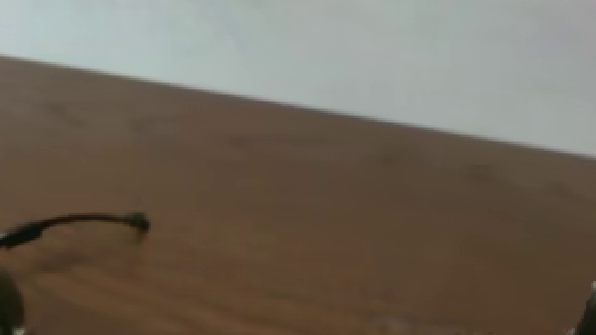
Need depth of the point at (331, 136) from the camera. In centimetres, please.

about 57.5 cm

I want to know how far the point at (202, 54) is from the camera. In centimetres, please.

about 62.9 cm

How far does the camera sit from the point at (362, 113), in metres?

about 0.629 m

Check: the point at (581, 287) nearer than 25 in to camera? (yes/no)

yes

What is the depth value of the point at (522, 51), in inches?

about 22.4 in

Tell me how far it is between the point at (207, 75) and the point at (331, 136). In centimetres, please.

about 16.8 cm

